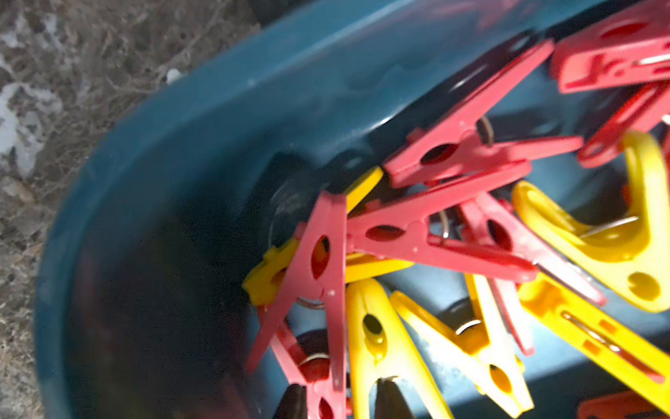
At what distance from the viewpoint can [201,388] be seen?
9.3 centimetres

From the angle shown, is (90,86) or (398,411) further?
(90,86)

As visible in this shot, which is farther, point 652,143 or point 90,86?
point 90,86

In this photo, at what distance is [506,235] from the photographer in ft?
0.340

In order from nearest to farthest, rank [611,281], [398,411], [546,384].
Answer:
[398,411] < [611,281] < [546,384]

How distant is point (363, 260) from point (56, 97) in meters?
0.115

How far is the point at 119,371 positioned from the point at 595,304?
0.132 meters

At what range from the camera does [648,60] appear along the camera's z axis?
0.089 metres

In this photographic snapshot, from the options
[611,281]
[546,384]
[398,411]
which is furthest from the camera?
[546,384]

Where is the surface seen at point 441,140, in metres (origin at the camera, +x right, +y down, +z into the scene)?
(0.030, -0.019, 0.098)

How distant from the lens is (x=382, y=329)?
0.368 feet

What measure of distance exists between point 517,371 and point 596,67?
87 mm

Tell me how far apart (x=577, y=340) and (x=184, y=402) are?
111mm

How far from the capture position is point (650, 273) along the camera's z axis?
9.7 cm

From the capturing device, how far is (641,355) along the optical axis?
9.8 centimetres

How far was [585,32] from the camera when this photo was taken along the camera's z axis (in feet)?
0.312

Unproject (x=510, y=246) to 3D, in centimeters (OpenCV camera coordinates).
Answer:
(5.3, 1.0, 10.4)

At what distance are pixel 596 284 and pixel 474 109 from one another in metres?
0.067

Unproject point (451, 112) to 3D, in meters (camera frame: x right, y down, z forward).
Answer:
(0.033, -0.026, 0.098)

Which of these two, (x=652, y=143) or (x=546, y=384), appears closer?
(x=652, y=143)

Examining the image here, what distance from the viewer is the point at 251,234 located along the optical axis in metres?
0.114

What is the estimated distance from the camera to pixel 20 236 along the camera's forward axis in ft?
0.417

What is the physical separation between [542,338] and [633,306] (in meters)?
0.030
